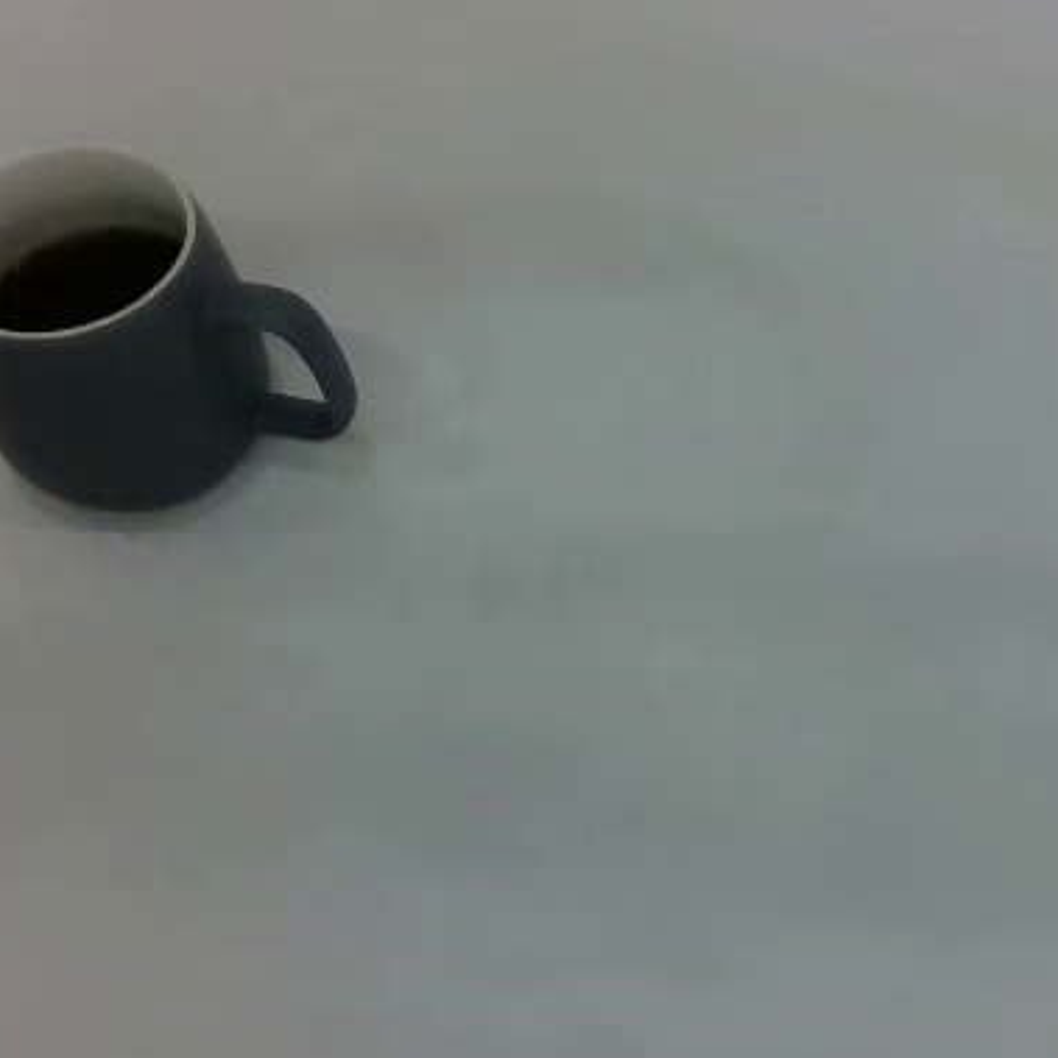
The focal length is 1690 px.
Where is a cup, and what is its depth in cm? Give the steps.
Position in the image: (101, 330)
Edges: (57, 152), (206, 492)
Apparent size = sqrt((206 - 57)^2 + (492 - 152)^2) = 371 px
Physical size: about 11.7 cm
Distance from the camera = focal length * physical size / apparent size = 1690 * 11.7 / 371 = 53.3 cm
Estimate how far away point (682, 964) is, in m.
0.505
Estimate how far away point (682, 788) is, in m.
0.533
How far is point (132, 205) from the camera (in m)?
0.547
